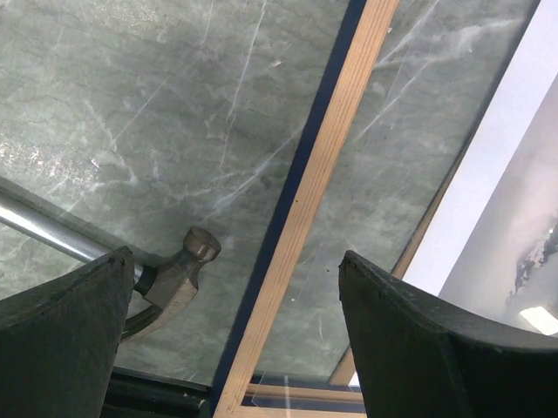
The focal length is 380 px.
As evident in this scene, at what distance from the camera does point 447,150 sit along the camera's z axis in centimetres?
23.6

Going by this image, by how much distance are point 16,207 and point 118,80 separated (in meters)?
0.08

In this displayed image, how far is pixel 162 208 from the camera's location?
19.8 cm

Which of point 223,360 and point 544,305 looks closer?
point 223,360

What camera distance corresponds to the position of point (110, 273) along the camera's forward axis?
11.7 centimetres

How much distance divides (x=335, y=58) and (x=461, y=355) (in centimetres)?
16.5

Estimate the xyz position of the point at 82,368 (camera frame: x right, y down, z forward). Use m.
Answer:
(-0.054, 0.044, 0.099)

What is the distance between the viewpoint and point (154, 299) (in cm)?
19.8

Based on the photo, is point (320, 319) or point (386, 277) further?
point (320, 319)

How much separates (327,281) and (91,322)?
0.549 feet

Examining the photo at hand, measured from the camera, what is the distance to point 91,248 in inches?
7.31

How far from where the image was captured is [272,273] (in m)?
0.22

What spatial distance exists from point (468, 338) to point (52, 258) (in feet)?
0.64

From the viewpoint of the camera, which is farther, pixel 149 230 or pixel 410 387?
pixel 149 230

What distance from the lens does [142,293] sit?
198 millimetres

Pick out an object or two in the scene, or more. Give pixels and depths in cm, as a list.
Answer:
- hammer [175, 274]: 19.8 cm

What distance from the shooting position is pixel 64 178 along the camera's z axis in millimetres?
178

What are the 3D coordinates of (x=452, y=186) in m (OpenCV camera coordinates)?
(0.108, -0.014, 0.243)
